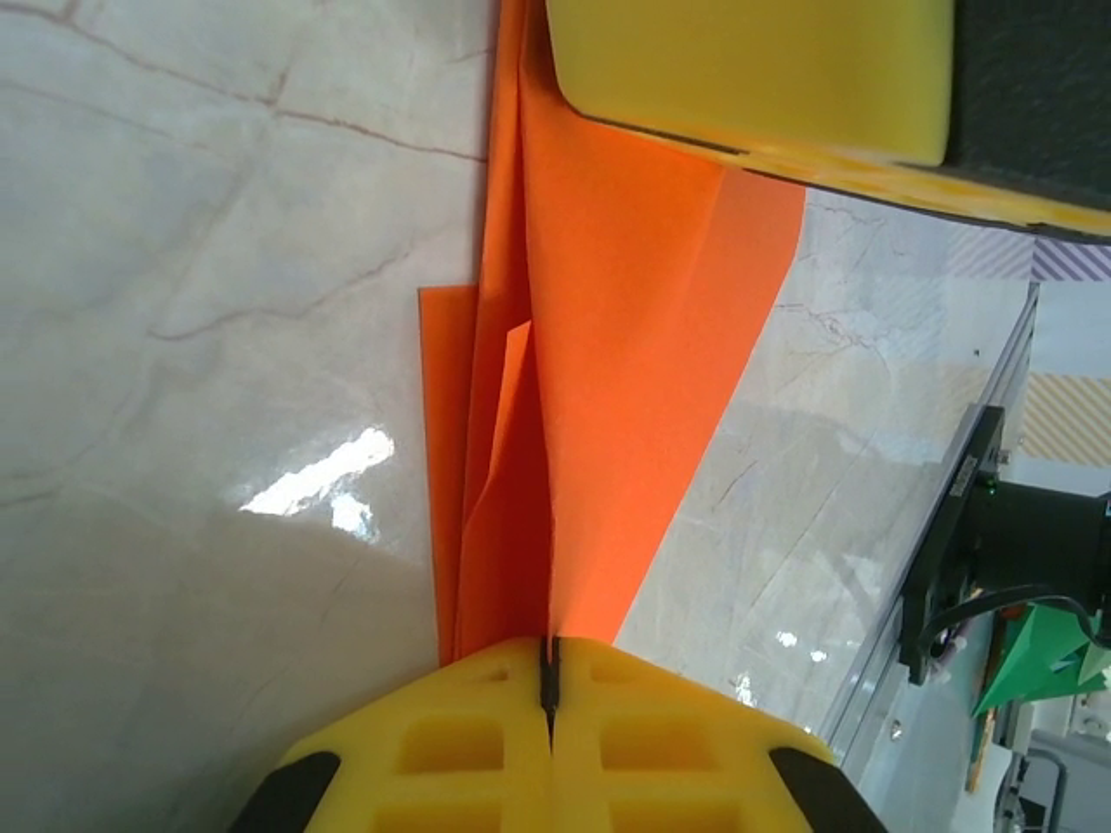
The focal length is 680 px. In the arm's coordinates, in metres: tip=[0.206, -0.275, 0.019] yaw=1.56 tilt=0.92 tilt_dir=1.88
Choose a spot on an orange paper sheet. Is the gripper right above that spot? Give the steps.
Orange paper sheet: at (637, 259)
Spot straight below the gripper: (522, 664)
Offset right in the picture ≈ 0.020 m
Offset up in the picture ≈ 0.056 m
Picture right, in the arm's axes = (cos(yaw), sin(yaw)) = (cos(1.56), sin(1.56)) = (0.011, 1.000)
Picture up, in the arm's axes = (-sin(yaw), cos(yaw)) = (-1.000, 0.011)
Move = offset right × picture right + offset up × picture up = 0.020 × (0.011, 1.000) + 0.056 × (-1.000, 0.011) = (-0.056, 0.021) m
New position = tip + move = (0.206, -0.275) + (-0.056, 0.021) = (0.150, -0.254) m
Length of the move = √((-0.056)² + 0.021²) = 0.060 m
Lined up (within 0.02 m)? 0.060 ≥ 0.02, so no
